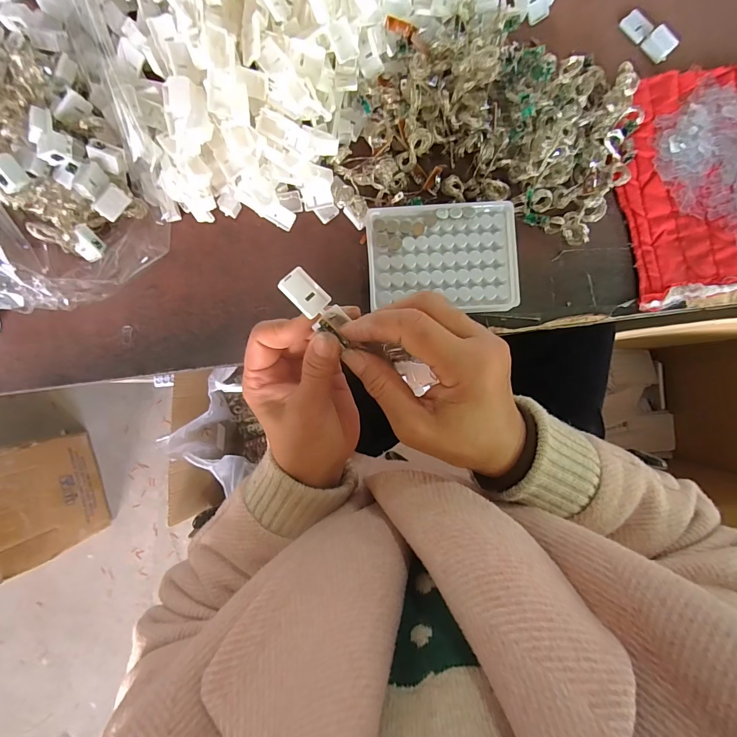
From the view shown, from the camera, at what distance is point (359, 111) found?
358 mm

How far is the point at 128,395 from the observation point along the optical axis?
1.057 metres

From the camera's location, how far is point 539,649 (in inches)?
5.98

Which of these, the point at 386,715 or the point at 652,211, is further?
the point at 652,211

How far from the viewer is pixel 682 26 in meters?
0.370

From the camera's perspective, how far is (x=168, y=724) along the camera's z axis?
0.175 m

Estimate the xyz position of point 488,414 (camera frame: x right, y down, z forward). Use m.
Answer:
(0.066, 0.026, 0.209)

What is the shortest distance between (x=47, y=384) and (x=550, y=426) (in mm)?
436

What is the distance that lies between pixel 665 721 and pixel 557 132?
15.13 inches

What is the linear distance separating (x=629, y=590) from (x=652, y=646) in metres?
0.022

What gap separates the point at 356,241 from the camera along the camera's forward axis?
1.194 feet

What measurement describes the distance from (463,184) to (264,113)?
18.6cm

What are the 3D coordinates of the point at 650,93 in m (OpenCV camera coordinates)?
(0.269, -0.261, 0.362)

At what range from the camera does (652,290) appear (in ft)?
1.173

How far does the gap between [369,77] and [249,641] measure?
0.436m

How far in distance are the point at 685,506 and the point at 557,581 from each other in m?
0.150

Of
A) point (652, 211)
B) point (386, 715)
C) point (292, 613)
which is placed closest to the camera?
point (386, 715)

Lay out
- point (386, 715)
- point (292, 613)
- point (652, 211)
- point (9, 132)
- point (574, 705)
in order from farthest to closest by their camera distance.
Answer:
point (652, 211)
point (9, 132)
point (292, 613)
point (386, 715)
point (574, 705)

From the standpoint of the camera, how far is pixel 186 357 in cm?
35.8

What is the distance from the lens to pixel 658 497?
26.1 cm

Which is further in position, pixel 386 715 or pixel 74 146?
pixel 74 146

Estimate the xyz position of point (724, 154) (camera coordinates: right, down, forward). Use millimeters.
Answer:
(337, -202, 360)

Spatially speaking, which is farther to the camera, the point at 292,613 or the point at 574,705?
the point at 292,613
